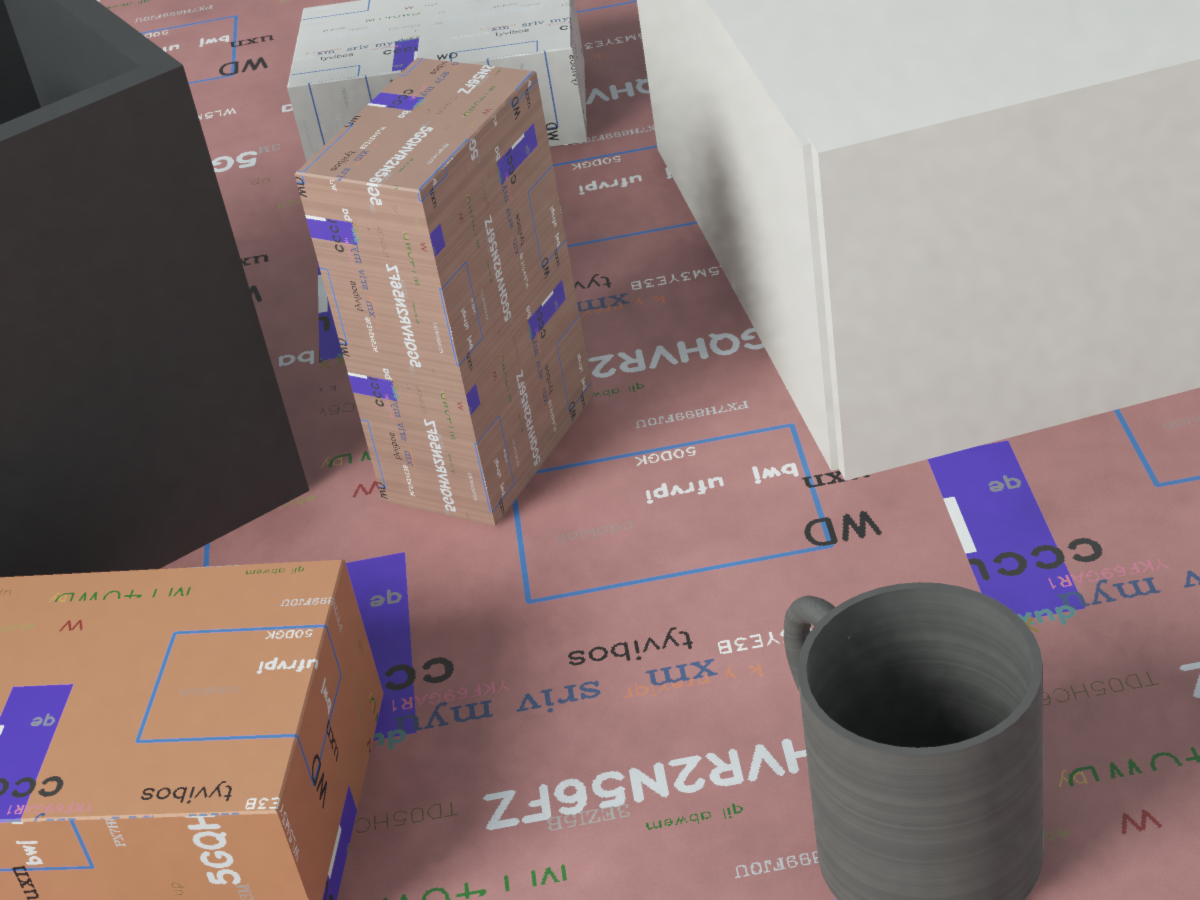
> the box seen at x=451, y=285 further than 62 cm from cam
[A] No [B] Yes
[B] Yes
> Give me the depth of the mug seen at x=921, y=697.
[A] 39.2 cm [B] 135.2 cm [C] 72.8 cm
[C] 72.8 cm
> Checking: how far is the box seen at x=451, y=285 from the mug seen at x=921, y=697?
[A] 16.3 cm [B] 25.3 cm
[B] 25.3 cm
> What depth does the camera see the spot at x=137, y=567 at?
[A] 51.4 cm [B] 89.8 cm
[B] 89.8 cm
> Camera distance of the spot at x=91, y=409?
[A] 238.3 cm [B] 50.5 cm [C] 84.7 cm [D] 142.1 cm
[C] 84.7 cm
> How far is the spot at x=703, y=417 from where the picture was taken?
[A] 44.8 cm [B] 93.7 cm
[B] 93.7 cm
